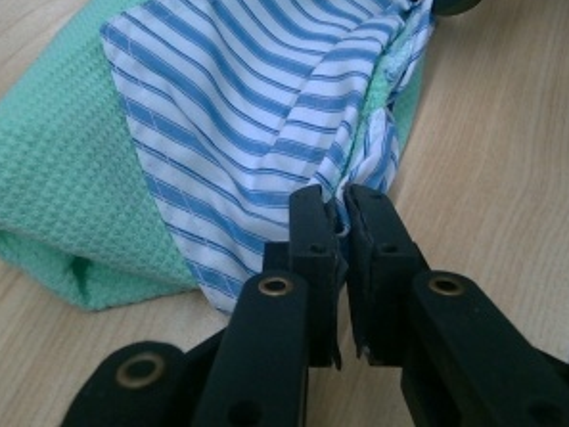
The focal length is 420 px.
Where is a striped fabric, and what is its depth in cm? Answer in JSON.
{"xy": [248, 54], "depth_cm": 13.9}
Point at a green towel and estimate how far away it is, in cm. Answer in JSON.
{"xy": [39, 188], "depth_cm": 10.0}
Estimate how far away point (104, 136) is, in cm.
11.1
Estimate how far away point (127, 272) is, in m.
0.116
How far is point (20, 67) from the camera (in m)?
0.163
